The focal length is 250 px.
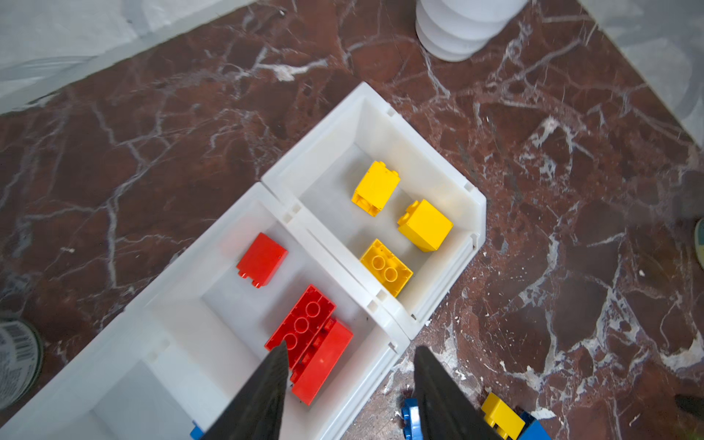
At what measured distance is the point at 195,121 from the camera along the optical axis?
0.276 metres

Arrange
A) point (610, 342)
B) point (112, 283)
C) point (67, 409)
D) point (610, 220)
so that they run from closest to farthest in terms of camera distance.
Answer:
point (67, 409) < point (112, 283) < point (610, 342) < point (610, 220)

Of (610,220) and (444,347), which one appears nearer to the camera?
(444,347)

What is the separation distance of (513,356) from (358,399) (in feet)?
0.588

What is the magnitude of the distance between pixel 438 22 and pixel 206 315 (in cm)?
37.0

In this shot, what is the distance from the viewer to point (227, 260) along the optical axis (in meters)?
0.226

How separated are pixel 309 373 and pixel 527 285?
25.1 centimetres

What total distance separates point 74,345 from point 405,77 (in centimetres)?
43.4

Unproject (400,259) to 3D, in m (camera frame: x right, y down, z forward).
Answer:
(0.053, 0.041, 0.267)

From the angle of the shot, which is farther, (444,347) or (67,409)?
(444,347)

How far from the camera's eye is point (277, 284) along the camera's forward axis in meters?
0.250

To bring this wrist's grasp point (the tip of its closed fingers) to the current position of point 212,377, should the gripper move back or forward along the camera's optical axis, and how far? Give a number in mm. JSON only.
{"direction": "forward", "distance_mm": 72}

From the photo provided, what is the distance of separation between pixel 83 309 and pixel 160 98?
214 millimetres

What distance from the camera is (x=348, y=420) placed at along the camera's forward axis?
205 mm

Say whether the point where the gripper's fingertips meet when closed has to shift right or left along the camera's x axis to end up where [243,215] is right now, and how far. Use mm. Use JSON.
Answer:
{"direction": "left", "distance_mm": 80}

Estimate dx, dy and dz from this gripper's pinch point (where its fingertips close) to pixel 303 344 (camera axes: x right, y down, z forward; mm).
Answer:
(-42, 55, 130)

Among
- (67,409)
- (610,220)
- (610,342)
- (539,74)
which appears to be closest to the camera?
(67,409)

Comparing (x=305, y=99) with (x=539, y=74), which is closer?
(x=305, y=99)

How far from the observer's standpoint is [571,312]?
0.917 feet

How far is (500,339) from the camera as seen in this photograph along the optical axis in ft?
0.873

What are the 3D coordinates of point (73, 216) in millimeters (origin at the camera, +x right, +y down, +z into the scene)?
(-276, -2, 246)

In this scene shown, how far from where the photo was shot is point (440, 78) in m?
0.319

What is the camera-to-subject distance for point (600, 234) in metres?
0.301

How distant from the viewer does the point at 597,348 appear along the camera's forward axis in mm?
275

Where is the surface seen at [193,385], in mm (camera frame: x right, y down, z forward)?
(-103, 102, 161)

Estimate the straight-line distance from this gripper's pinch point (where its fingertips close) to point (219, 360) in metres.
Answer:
0.142

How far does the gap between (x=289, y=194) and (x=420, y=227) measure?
0.129m
